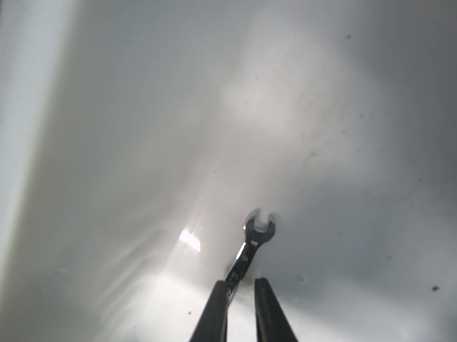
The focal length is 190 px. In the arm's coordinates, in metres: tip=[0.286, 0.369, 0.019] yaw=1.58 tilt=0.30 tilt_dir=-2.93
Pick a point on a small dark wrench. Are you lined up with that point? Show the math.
Small dark wrench: pixel (256, 238)
Spot straight below the gripper: (236, 280)
Error right in the image ≈ 0.009 m
Error up in the image ≈ 0.022 m
Image right, in the arm's axes = (cos(yaw), sin(yaw)) = (cos(1.58), sin(1.58)) = (-0.009, 1.000)
Image up, in the arm's axes = (-sin(yaw), cos(yaw)) = (-1.000, -0.009)
Move = error right * image right + error up * image up = 0.009 * (-0.009, 1.000) + 0.022 * (-1.000, -0.009) = (-0.022, 0.009) m
New position = tip + move = (0.286, 0.369) + (-0.022, 0.009) = (0.264, 0.378) m
Length of the move = sqrt((-0.022)^2 + 0.009^2) = 0.024 m
Lined up (within 0.02 m)? 0.024 >= 0.02, so no
